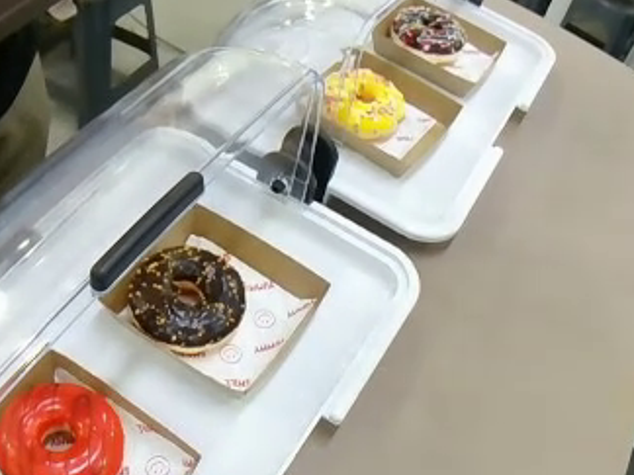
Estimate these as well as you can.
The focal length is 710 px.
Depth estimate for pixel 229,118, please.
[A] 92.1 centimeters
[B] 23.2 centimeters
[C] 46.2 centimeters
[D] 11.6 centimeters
C
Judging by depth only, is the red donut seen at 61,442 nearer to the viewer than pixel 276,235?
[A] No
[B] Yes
B
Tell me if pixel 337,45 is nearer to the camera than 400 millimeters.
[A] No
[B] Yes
A
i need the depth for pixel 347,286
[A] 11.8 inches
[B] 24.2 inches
B
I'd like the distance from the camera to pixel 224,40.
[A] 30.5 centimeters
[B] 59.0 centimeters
B
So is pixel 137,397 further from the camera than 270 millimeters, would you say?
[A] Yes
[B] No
A
